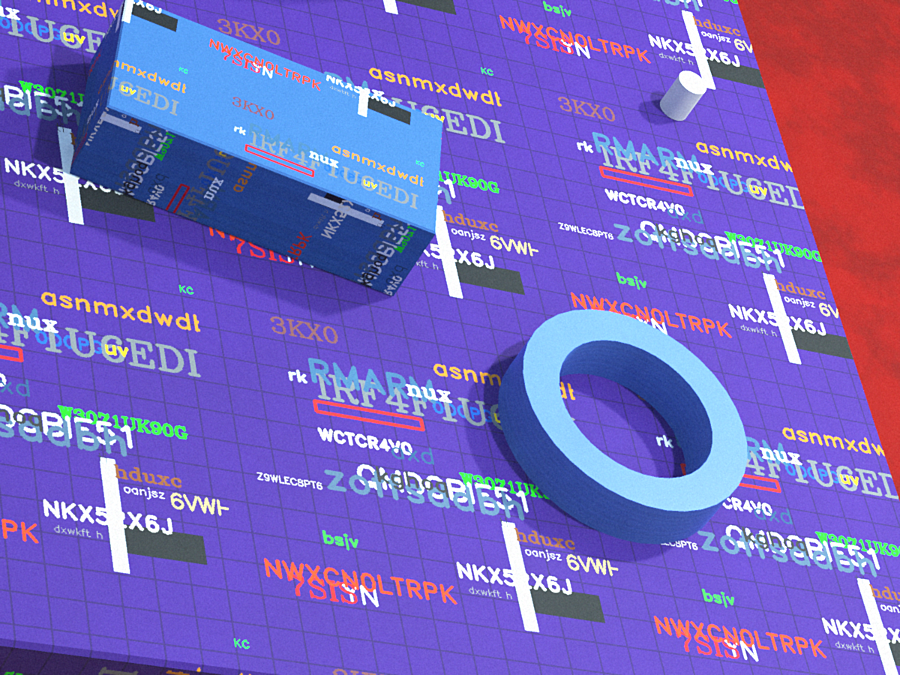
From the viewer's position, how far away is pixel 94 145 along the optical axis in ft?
4.374

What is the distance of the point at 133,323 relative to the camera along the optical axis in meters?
1.305

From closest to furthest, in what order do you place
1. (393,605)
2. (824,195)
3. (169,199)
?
(393,605), (169,199), (824,195)

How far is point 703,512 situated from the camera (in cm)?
136.0

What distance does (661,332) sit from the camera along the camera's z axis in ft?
4.655

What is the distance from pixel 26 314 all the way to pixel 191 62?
147 mm

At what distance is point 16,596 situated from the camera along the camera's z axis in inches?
46.62

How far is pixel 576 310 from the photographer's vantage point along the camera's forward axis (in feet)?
4.599

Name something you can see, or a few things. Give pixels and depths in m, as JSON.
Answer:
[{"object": "box", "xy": [259, 147], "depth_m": 1.344}, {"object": "cap", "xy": [682, 95], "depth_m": 1.559}]

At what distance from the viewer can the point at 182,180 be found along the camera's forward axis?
134.5 cm

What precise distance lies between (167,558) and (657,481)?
0.234 meters

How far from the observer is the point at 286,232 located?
4.475 feet

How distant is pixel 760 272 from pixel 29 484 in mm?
440

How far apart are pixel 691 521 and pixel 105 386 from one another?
26.4 centimetres

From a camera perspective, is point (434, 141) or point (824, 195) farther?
point (824, 195)

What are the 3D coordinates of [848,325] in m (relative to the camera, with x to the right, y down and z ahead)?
(0.336, -0.010, 2.672)

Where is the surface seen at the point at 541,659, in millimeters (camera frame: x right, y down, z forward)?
(37, 131, 1288)

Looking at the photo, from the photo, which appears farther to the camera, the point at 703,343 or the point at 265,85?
the point at 703,343
